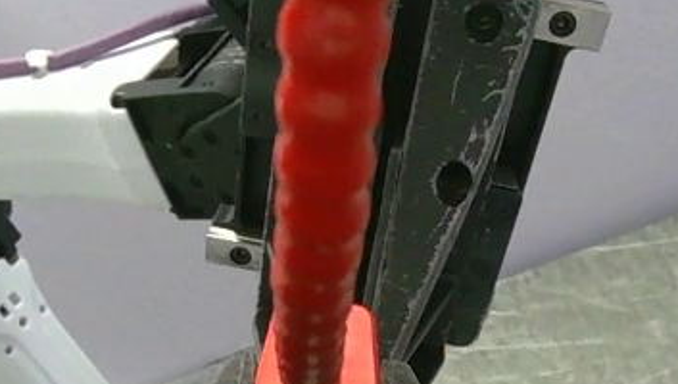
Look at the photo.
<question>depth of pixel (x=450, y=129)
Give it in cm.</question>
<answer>Looks like 17.6 centimetres.</answer>
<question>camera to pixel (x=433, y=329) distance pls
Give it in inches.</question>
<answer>The camera is 8.6 inches from pixel (x=433, y=329).</answer>
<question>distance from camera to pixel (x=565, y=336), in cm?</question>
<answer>72.5 centimetres, roughly.</answer>
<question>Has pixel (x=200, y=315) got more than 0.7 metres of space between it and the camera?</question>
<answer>Yes.</answer>
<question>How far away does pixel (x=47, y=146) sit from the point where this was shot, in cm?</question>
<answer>I'd say 34.8 centimetres.</answer>
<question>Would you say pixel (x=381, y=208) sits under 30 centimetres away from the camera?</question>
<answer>Yes.</answer>
